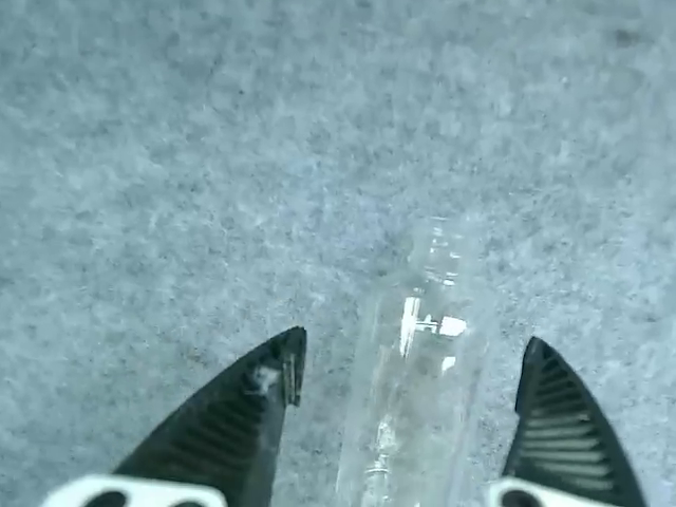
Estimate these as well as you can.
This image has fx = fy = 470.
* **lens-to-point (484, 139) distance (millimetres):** 148
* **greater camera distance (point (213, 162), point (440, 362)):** point (440, 362)
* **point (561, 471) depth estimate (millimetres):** 78
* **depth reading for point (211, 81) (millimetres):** 142
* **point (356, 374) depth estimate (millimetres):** 175
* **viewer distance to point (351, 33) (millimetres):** 139
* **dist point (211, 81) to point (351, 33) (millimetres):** 44
